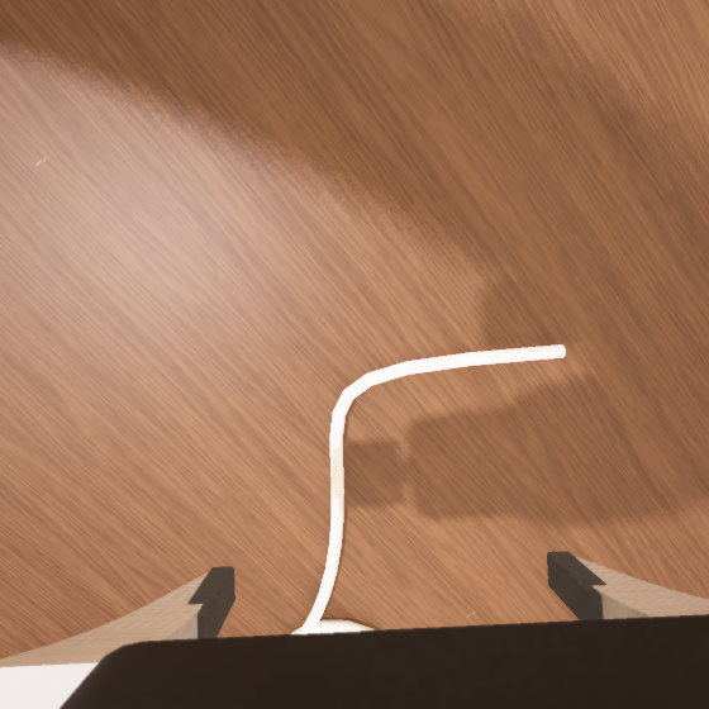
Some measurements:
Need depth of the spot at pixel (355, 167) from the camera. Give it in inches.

Looks like 6.8in.

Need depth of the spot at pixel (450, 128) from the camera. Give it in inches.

Looks like 6.7in.

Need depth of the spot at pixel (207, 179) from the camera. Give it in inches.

Looks like 6.8in.

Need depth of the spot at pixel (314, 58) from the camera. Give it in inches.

Looks like 6.4in.

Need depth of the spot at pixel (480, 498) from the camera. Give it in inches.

Looks like 8.3in.

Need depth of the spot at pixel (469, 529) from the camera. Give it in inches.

Looks like 8.4in.

